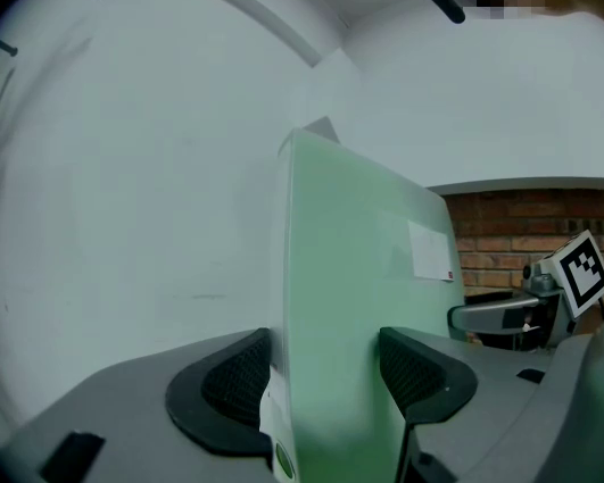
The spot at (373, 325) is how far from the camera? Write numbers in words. Four inches
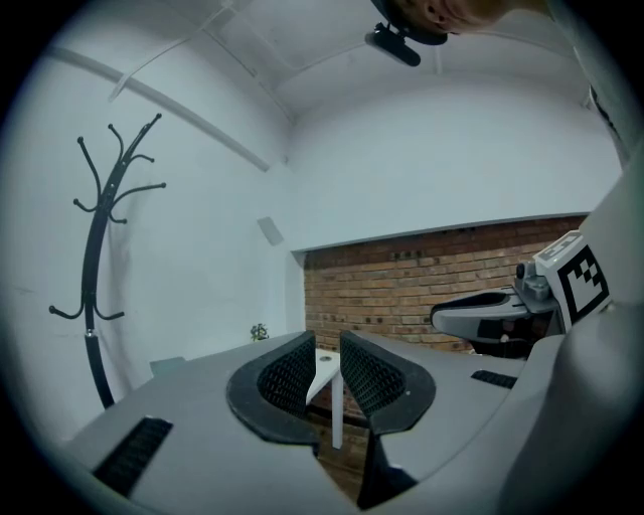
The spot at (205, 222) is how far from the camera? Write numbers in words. Twenty-nine inches
